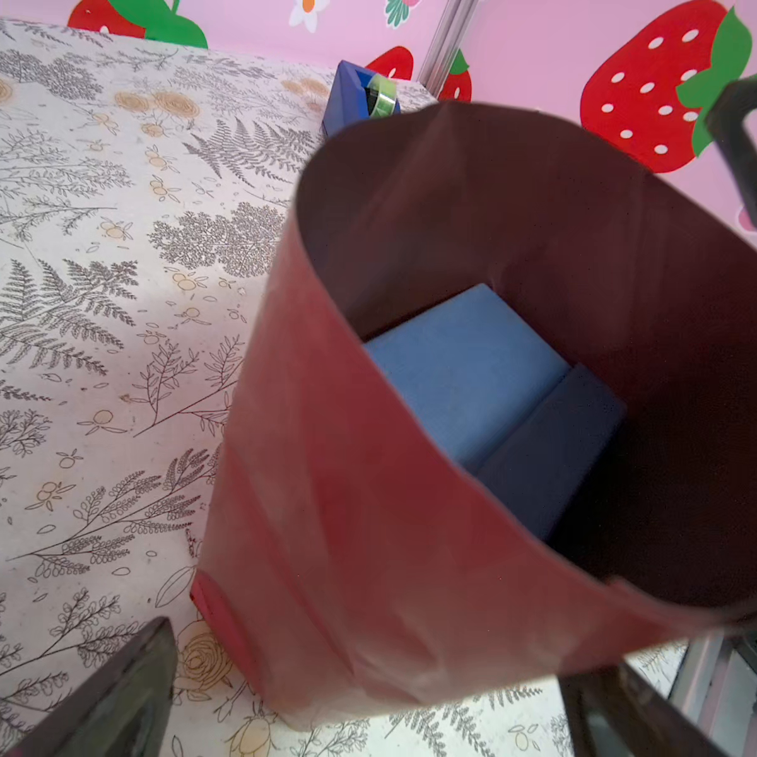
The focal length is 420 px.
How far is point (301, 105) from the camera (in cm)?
51.1
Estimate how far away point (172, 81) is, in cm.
42.9
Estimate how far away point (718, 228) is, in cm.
12.8
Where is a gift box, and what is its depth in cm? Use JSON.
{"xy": [363, 98], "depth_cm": 42.3}
